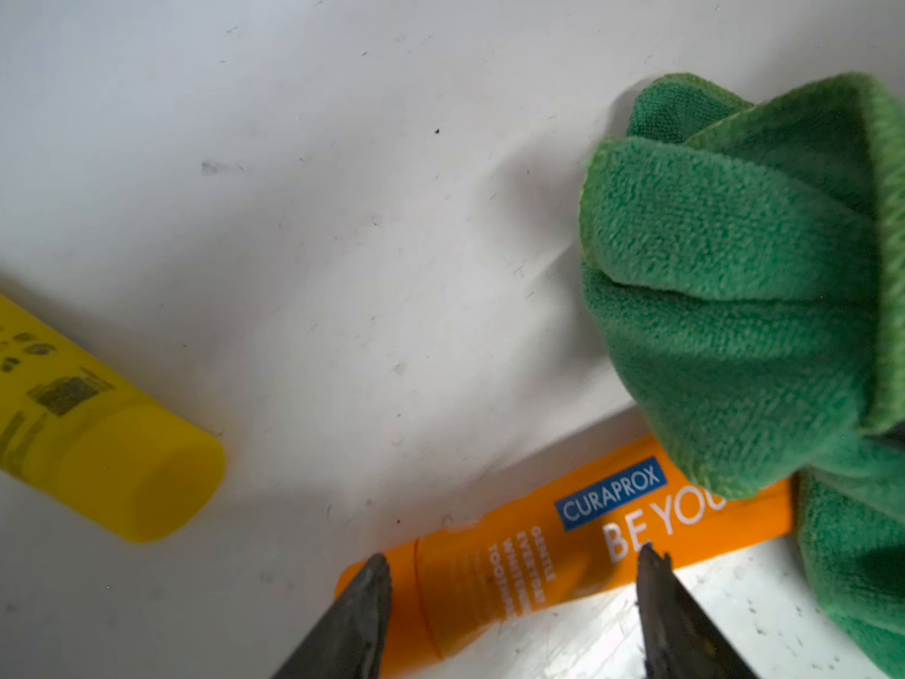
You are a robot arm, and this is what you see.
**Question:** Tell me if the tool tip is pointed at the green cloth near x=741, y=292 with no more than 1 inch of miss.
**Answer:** No

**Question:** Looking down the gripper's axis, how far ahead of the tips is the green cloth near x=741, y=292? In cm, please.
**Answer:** 1.2 centimetres or so.

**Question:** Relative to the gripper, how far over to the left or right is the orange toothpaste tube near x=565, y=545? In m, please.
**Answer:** I'd say 0.015 metres to the right.

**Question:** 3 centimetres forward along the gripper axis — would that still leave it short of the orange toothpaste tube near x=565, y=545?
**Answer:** No

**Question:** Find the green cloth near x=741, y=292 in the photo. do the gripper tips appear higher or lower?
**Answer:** The gripper tips are lower in the photo.

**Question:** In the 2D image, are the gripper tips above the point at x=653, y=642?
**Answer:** Yes.

